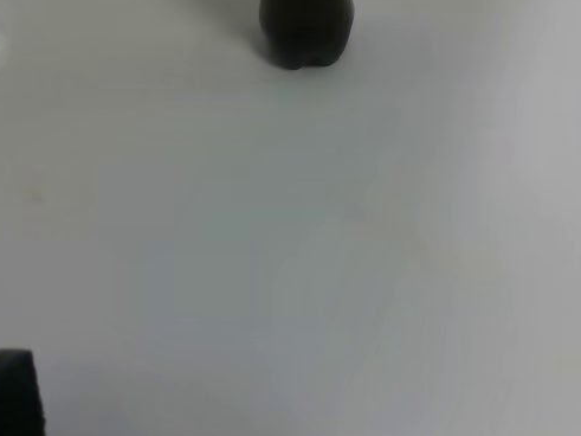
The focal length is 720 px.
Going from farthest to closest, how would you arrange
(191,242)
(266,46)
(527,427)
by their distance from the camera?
1. (266,46)
2. (191,242)
3. (527,427)

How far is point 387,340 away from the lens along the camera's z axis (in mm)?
382

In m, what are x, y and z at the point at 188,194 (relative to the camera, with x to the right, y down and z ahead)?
(-0.062, -0.014, 0.443)

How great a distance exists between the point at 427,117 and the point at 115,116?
0.205 metres

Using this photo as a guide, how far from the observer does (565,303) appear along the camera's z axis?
0.389 meters

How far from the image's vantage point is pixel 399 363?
0.375m

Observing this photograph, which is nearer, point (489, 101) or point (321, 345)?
point (321, 345)

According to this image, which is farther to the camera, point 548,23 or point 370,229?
point 548,23

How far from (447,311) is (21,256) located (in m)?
0.243

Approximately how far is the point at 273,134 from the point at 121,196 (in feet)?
0.338

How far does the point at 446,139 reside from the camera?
1.505ft

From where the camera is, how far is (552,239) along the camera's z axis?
0.413m

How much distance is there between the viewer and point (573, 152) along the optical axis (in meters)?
0.448

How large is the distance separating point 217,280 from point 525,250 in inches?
6.98

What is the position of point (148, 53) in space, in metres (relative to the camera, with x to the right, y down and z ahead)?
(-0.099, -0.115, 0.515)

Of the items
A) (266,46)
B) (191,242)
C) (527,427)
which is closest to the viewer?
(527,427)

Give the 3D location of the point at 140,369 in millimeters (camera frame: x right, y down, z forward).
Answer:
(-78, 79, 381)

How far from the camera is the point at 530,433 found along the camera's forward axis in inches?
13.88

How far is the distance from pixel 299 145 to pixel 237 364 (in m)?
0.152

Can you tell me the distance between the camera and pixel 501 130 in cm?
46.1

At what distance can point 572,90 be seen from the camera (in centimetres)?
47.8

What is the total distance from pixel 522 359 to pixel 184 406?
0.578 feet

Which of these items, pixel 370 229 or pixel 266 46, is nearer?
pixel 370 229
